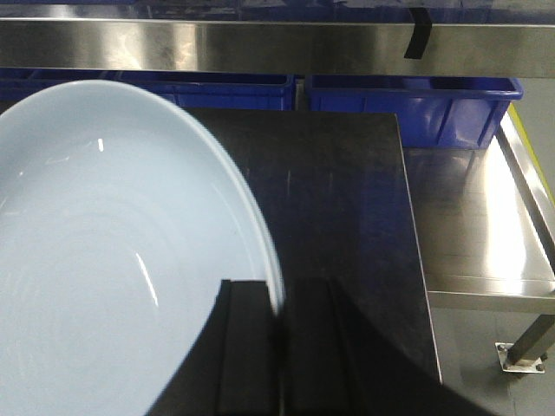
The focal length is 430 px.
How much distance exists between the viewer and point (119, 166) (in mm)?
174

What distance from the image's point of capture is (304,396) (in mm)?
75

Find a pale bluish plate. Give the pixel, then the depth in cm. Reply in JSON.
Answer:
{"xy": [105, 261], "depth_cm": 17.2}

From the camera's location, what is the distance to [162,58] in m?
0.475

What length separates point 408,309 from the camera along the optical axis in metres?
0.326

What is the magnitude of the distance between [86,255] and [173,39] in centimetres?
34.3

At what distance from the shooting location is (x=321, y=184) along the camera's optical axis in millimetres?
423

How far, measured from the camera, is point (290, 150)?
459mm

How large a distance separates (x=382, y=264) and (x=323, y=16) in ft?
0.851

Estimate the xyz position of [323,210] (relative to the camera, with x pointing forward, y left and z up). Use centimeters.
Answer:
(39.8, -4.5, -1.4)

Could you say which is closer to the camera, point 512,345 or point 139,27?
point 139,27

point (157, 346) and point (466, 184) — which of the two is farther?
point (466, 184)

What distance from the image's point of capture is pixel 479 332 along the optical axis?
115.7 centimetres

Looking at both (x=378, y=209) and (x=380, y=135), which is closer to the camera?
(x=378, y=209)

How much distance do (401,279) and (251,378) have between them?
0.286 metres

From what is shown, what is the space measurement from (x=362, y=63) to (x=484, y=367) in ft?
3.146

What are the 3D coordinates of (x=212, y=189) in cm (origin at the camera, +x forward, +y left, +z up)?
(15.0, 2.2, 0.2)

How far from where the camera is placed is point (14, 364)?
0.171 metres
